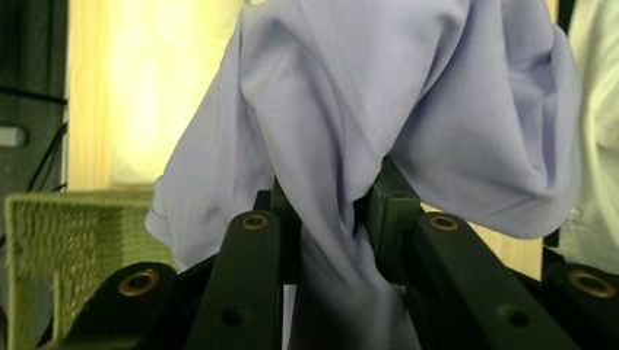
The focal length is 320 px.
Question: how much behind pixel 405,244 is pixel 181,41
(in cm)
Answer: It's 31.9cm deeper.

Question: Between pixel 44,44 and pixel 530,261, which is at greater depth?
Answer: That would be pixel 44,44.

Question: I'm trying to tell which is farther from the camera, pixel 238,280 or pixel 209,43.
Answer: Pixel 209,43, I'd say.

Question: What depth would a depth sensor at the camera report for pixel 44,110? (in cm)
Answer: 114.5cm.

